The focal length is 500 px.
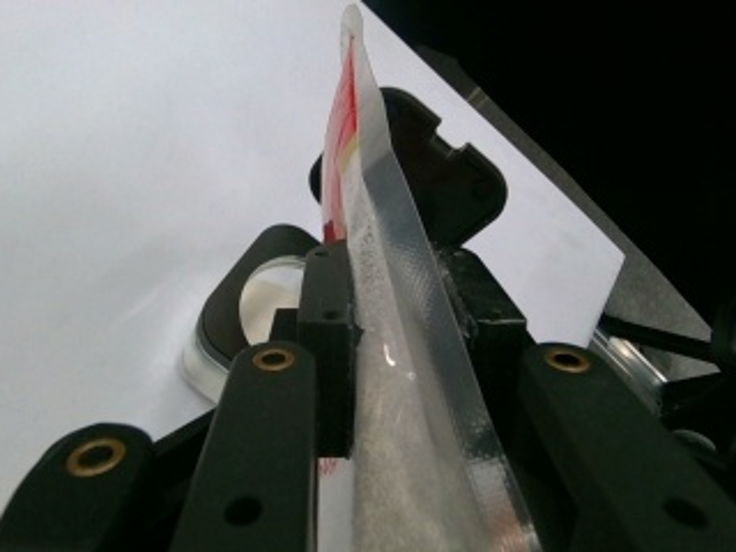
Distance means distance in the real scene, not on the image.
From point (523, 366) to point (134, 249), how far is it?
0.847ft

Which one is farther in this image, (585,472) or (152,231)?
(152,231)

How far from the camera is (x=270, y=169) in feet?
1.12

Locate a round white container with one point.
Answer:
(247, 313)

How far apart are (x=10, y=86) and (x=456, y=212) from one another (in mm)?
269

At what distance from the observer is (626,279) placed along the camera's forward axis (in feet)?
4.87

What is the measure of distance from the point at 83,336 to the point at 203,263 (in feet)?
0.25

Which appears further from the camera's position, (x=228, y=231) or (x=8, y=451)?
(x=228, y=231)

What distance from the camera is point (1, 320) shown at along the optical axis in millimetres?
236

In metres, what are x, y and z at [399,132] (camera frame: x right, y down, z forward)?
(0.012, -0.056, 0.196)

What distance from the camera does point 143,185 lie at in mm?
296

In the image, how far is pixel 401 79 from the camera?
0.43 meters

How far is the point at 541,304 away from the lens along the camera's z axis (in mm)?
408

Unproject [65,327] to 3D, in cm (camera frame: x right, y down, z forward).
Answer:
(-15.7, 2.7, 24.9)

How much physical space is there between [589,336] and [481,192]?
26.6cm

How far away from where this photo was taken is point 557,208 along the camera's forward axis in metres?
0.46

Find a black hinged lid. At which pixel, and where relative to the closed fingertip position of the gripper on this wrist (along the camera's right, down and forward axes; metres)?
(449, 173), offset (0.029, -0.043, 0.089)

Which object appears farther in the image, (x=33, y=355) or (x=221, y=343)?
(x=33, y=355)

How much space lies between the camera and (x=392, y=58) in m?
0.43

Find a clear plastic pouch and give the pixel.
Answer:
(403, 380)
